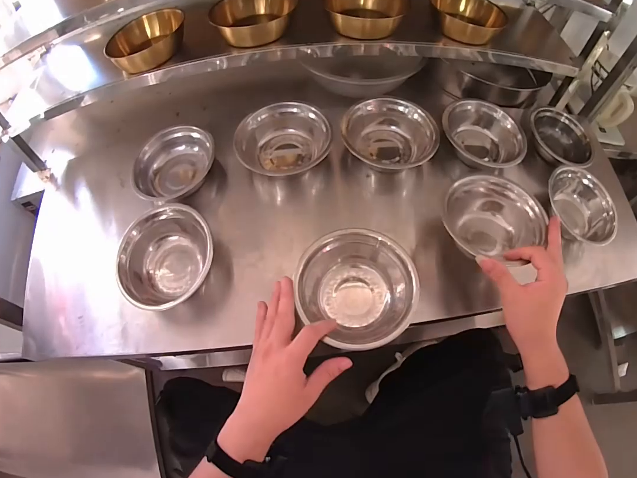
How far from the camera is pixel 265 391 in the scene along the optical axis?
0.348 metres

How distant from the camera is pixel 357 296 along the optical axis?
47.5cm

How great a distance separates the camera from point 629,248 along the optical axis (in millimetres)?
491

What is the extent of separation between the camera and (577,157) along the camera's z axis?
22.55 inches

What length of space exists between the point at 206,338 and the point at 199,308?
63mm

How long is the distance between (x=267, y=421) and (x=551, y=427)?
0.323m

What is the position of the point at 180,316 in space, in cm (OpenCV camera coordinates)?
(-20.6, 10.9, 49.6)

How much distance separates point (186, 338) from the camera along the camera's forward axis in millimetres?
465

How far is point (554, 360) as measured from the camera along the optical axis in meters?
0.329

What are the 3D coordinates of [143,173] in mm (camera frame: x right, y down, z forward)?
(-295, -112, 549)

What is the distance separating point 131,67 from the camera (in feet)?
1.606

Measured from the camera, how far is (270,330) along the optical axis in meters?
0.397

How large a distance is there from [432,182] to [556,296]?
340 mm

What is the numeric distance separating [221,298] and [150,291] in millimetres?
111

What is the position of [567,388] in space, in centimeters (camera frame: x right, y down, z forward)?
(27.9, 16.7, 31.1)

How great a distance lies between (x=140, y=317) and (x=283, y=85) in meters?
0.501

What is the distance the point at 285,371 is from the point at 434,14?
0.609 metres

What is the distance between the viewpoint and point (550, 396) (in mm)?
313
